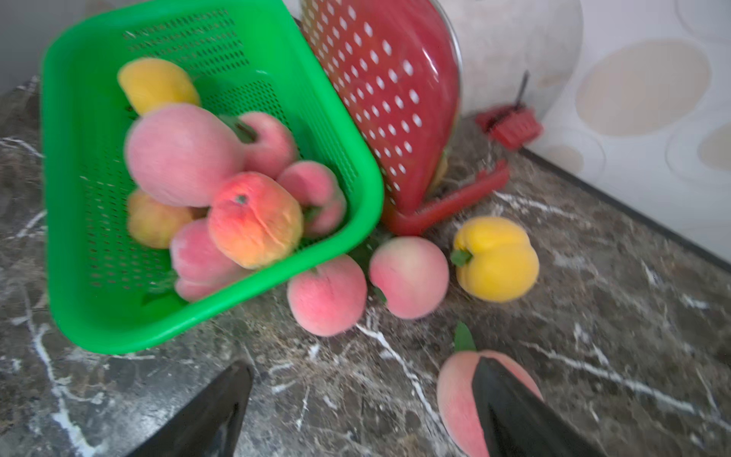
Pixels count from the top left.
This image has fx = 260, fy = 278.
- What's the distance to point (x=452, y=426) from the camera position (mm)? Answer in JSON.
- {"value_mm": 197}
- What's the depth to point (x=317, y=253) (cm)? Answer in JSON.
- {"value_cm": 20.5}
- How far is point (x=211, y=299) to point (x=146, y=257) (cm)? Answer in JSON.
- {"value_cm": 13.3}
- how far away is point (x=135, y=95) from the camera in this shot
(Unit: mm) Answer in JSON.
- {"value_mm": 293}
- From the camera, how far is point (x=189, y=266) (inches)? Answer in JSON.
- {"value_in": 8.4}
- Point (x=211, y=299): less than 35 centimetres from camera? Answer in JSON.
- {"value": true}
